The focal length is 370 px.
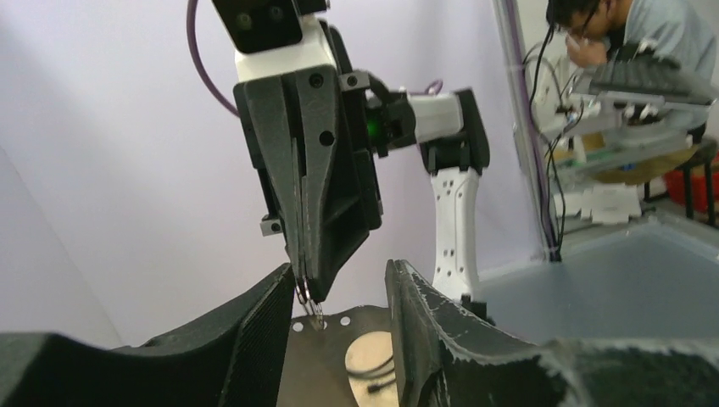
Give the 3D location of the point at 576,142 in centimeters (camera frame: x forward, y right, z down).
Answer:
(120.6, 70.7, -21.5)

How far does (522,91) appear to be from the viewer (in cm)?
68.5

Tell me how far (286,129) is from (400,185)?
1.953 ft

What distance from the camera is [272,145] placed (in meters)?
0.185

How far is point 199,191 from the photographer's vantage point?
776 mm

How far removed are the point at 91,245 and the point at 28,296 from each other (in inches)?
5.71

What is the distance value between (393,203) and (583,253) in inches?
16.78

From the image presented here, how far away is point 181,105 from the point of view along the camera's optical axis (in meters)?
0.721

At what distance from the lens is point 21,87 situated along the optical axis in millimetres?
709

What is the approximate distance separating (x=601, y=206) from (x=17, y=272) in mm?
1315

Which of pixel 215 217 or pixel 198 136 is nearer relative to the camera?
pixel 198 136

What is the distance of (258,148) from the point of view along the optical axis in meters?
0.204

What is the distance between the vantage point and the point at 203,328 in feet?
0.258

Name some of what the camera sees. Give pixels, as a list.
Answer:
- thin silver wire ring (310,301)

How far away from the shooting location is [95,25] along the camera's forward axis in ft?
2.223

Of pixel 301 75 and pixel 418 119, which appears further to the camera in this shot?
pixel 418 119

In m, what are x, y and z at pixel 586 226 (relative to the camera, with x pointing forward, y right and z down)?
(0.876, 0.536, 0.049)

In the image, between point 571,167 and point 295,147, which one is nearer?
point 295,147
